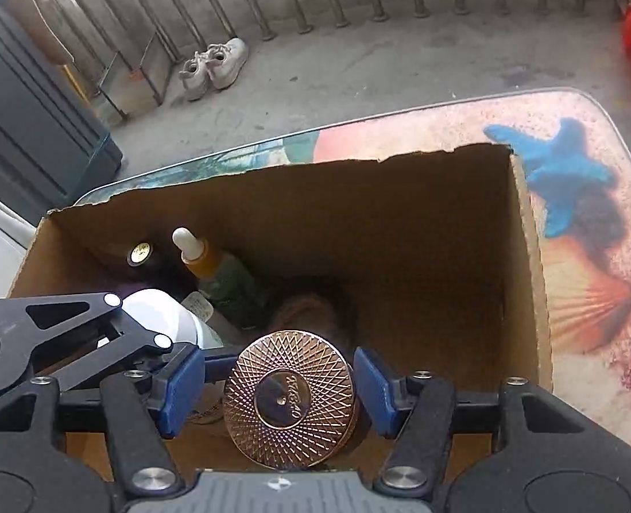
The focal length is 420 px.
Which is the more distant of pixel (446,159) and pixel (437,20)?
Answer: My answer is pixel (437,20).
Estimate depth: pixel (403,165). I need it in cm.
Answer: The depth is 19.5 cm.
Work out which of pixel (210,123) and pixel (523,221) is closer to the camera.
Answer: Pixel (523,221) is closer to the camera.
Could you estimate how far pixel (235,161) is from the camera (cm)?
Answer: Its depth is about 41.0 cm.
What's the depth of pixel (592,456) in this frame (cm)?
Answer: Roughly 5.5 cm from the viewpoint.
